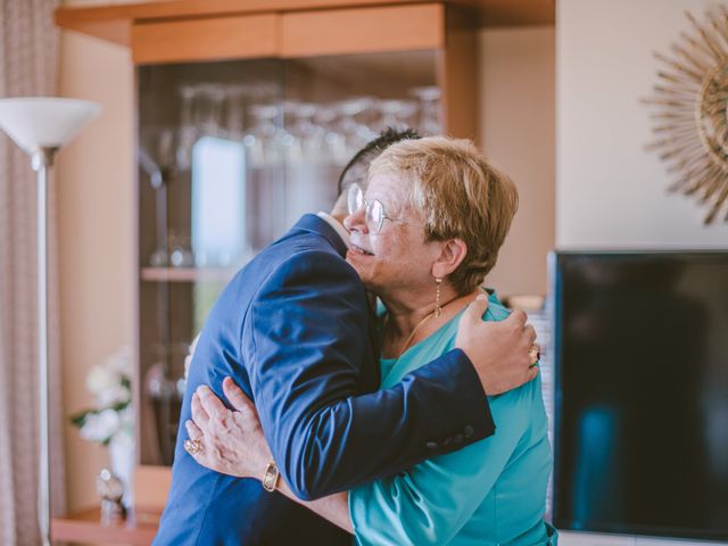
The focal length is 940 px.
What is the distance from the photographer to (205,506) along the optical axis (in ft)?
4.65

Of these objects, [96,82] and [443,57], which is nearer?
[443,57]

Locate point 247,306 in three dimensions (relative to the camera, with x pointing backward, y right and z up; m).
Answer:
(-1.31, -0.16, -0.05)

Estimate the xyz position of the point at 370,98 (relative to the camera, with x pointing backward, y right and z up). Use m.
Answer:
(-2.84, 0.02, 0.53)

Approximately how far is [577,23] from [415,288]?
1340mm

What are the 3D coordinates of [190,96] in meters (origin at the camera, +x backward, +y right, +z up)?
(-2.91, -0.54, 0.55)

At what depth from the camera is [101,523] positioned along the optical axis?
112 inches

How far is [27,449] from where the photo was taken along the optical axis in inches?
129

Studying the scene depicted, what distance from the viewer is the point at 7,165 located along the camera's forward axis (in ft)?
10.6

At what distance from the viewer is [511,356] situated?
136cm

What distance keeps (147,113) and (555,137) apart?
1.30 m

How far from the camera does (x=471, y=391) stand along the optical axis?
1298 mm

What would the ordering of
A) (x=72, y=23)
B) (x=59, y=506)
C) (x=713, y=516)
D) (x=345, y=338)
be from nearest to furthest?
(x=345, y=338), (x=713, y=516), (x=72, y=23), (x=59, y=506)

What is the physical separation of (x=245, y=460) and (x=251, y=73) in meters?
1.69

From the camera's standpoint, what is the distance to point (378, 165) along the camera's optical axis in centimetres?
151

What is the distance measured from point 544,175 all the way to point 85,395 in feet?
6.14

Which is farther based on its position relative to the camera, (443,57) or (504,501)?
(443,57)

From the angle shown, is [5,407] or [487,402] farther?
[5,407]

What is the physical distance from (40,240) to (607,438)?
5.36 feet

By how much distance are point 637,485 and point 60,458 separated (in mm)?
2125

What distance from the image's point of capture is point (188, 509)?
1.43m

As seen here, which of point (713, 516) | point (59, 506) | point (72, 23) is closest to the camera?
point (713, 516)

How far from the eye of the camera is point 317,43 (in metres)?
2.73
